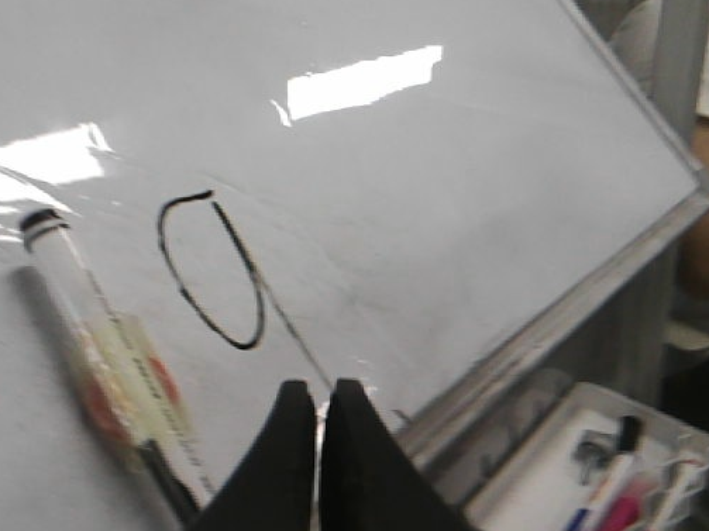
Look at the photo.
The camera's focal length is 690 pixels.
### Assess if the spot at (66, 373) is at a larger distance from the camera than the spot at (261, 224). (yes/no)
No.

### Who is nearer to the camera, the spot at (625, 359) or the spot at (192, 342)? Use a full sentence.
In the depth comparison of the spot at (625, 359) and the spot at (192, 342), the closer one is the spot at (192, 342).

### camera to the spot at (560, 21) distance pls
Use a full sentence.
From the viewpoint of this photo, the spot at (560, 21) is 0.572 meters away.

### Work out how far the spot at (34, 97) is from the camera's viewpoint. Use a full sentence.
The range from the camera to the spot at (34, 97) is 0.254 meters.

